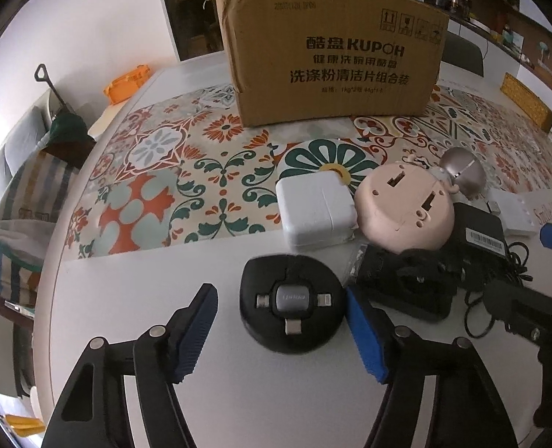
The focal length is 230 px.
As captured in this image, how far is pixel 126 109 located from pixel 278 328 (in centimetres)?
45.8

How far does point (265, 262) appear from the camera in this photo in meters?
0.117

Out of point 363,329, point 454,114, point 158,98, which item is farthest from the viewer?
point 158,98

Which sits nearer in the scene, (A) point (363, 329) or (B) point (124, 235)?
(A) point (363, 329)

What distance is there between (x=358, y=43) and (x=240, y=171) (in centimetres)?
16.3

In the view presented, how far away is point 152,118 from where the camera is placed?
0.276 meters

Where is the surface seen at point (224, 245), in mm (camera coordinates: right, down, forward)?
(-36, 14, 152)

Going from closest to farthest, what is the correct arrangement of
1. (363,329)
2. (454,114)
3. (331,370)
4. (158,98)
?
(363,329) → (331,370) → (454,114) → (158,98)

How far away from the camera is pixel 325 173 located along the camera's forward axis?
141mm

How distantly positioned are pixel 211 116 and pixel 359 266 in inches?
9.47

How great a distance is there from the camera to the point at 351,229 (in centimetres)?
12.7

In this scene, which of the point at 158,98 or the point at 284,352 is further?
the point at 158,98

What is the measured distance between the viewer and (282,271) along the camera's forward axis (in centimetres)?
11.2

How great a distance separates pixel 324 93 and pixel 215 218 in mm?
156

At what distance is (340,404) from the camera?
0.092 metres

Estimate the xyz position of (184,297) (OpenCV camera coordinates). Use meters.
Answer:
(-0.060, 0.048, 0.134)

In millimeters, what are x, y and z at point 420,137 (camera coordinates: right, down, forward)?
(163, -99, 205)

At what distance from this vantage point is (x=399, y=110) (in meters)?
0.216

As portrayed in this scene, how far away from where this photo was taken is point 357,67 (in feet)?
0.553

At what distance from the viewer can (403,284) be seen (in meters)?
0.099

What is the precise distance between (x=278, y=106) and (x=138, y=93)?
1.318ft

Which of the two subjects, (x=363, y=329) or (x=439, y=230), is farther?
(x=439, y=230)

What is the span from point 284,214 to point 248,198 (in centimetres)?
5.2
